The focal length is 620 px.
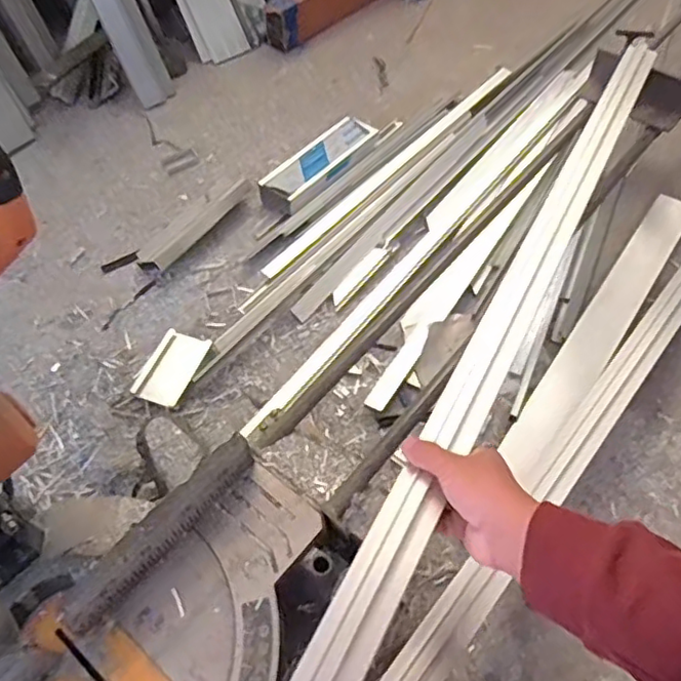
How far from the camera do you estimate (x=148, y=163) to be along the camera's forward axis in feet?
3.805

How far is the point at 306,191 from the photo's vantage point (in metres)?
1.050

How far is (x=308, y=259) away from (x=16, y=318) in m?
0.462

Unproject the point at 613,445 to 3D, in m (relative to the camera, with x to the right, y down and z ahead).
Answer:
(0.357, 0.137, 0.817)

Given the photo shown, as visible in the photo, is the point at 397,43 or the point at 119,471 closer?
the point at 119,471

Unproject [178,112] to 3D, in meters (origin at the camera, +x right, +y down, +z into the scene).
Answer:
(-0.318, -0.450, 1.232)

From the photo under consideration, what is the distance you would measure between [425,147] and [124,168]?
555 mm

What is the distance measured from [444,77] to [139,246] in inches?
27.63

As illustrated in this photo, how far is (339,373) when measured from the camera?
2.456ft

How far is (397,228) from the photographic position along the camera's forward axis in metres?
1.031

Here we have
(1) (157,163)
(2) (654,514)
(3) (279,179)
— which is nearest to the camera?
(2) (654,514)

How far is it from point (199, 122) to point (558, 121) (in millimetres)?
667

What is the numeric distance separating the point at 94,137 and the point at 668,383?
109.8cm

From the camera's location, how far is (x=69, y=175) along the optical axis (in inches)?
45.86

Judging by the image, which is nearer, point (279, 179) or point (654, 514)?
point (654, 514)

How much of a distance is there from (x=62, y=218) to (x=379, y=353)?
0.617m

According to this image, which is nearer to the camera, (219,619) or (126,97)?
(219,619)

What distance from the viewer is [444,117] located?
120.2cm

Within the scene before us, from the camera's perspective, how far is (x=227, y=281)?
987 millimetres

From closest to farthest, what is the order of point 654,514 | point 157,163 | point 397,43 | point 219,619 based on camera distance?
point 219,619 < point 654,514 < point 157,163 < point 397,43

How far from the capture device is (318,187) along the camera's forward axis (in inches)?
41.74

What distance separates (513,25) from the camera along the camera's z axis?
1.395 meters

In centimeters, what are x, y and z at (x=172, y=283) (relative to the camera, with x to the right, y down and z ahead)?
(-26.7, -9.1, 99.5)
